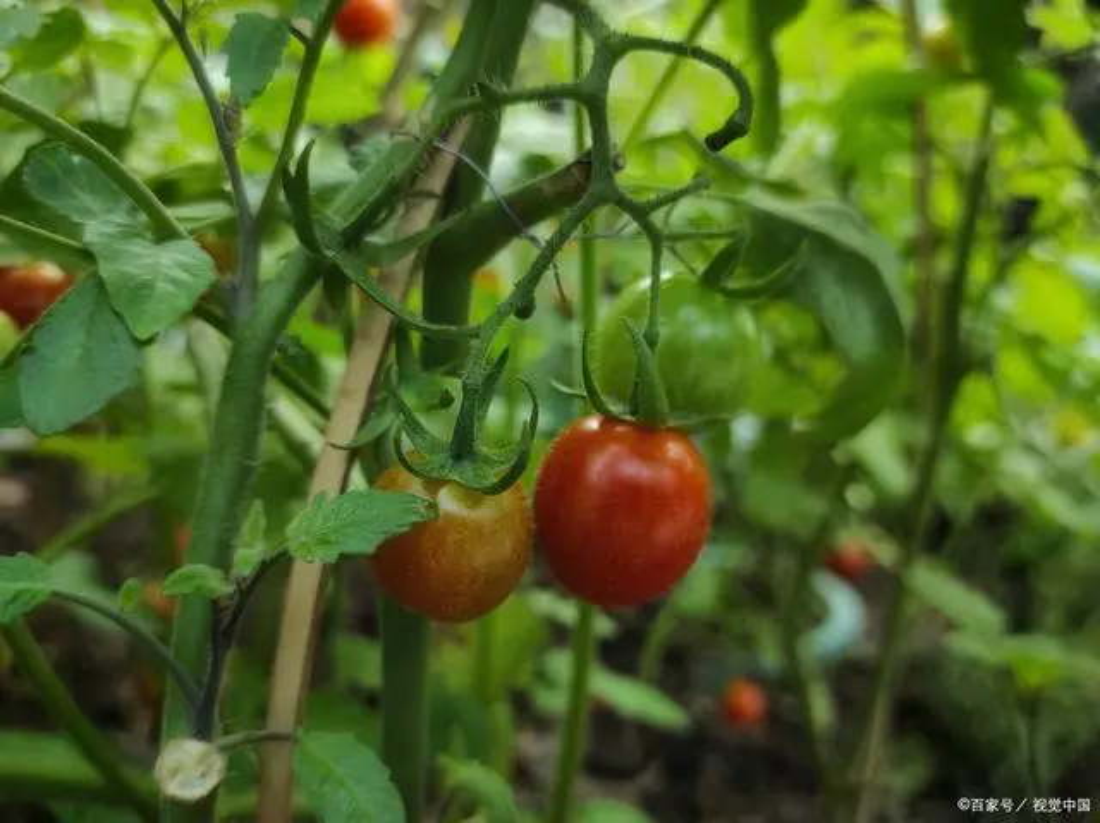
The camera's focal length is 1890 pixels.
The image puts the ripening tomato near (621, 511) at a depth of 31.7 centimeters.
The spot at pixel (578, 571) appears at a camera distance of 32.2 centimeters.
The camera is separated from the yellow-orange tomato near (456, 550) by 30.6 centimeters.
From where the picture was taken, the green leaf near (837, 298) is about 35.9 centimeters away.
The direct distance between the yellow-orange tomato near (456, 550) and the ripening tomato near (621, 511) works out to 3.0 centimeters.
From the viewpoint of this photo, the unripe green tomato near (683, 346) is 33.4 centimeters away.
The spot at pixel (820, 36) appears at a camera distance of 51.8 centimeters.
The spot at pixel (1002, 4) is at a depth of 34.1 centimeters.
